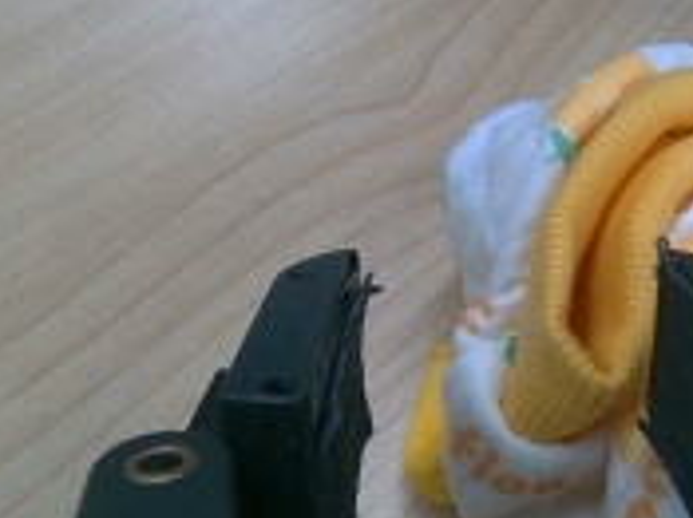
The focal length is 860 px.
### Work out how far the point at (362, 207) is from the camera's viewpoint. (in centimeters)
19.5 cm

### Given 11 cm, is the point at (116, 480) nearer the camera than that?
yes

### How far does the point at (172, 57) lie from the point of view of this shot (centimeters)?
22.6 cm

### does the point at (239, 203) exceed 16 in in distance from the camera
no

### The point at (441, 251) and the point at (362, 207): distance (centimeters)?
2.1 cm

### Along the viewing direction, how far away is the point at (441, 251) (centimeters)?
18.8 cm

